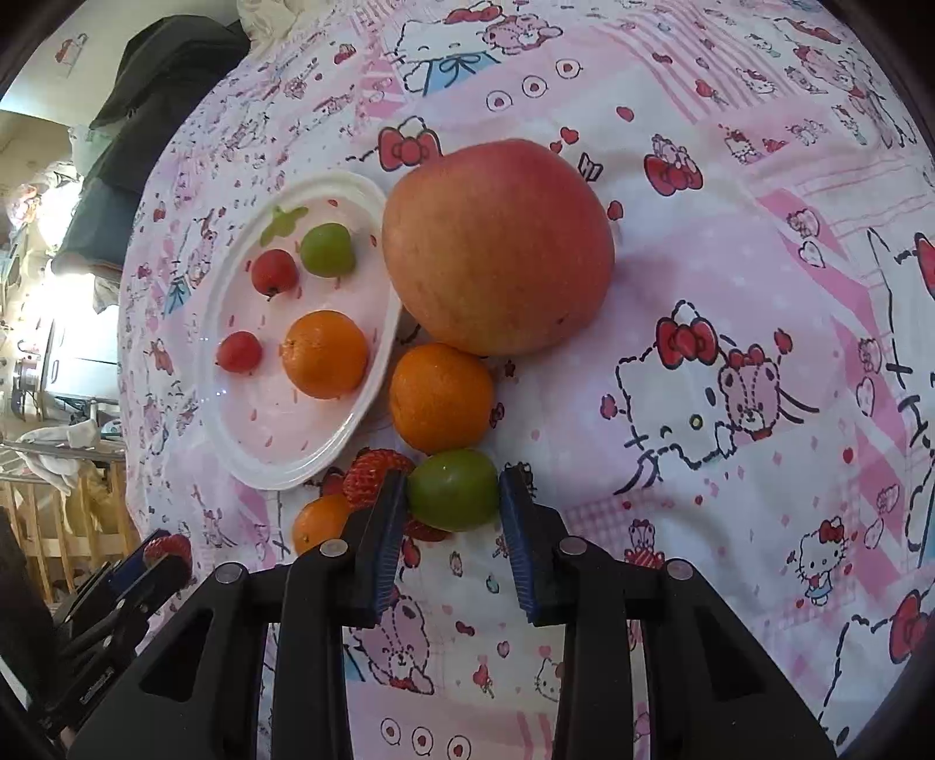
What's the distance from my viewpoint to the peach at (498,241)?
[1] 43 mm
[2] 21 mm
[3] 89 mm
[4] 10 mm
[3] 89 mm
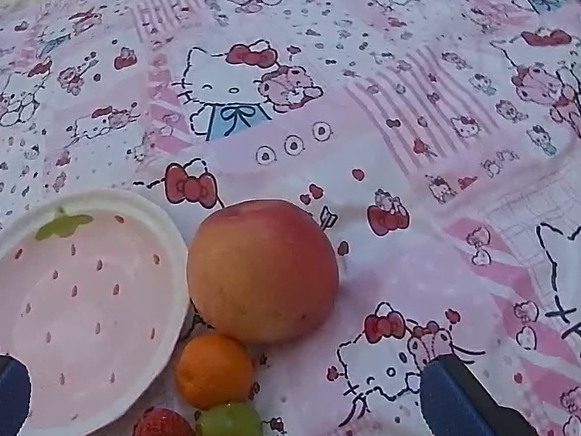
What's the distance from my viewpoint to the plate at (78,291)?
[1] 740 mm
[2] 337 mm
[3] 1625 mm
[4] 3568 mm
[2] 337 mm
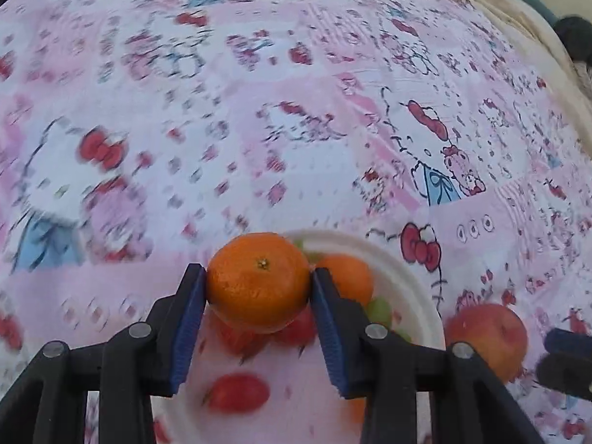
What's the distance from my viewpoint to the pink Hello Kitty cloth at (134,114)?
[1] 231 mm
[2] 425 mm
[1] 231 mm
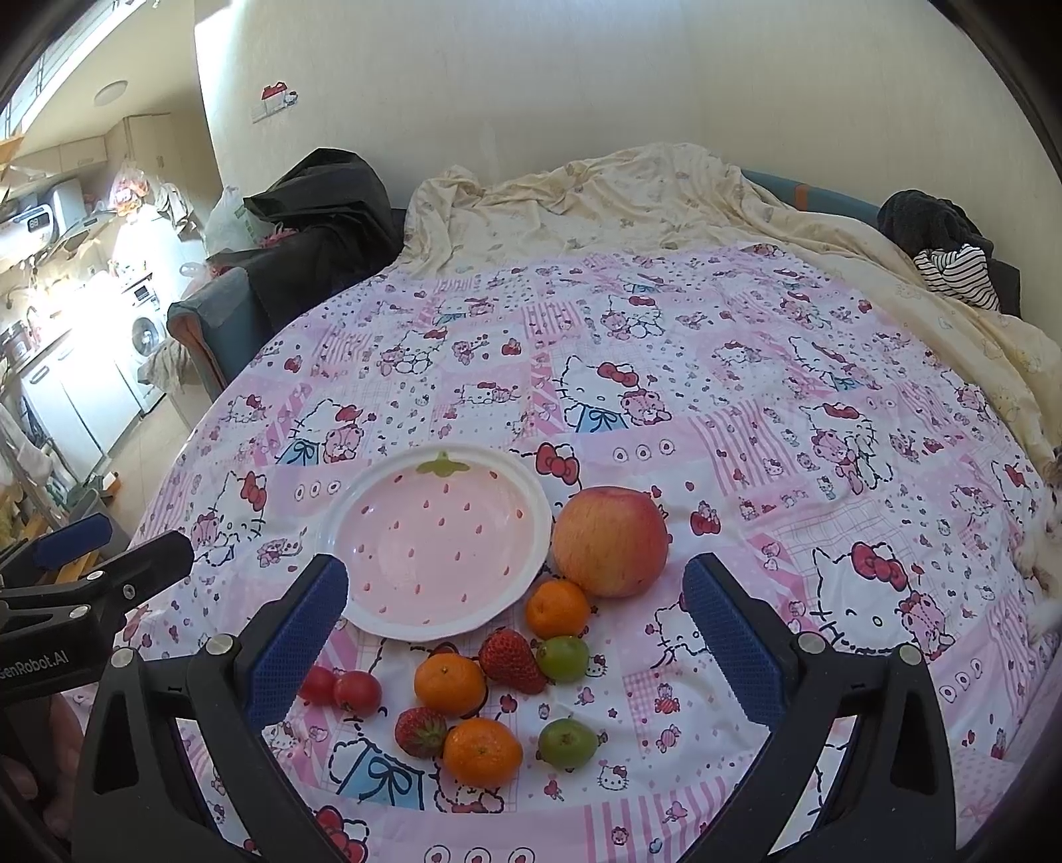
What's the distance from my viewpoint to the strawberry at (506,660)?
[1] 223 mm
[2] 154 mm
[1] 223 mm
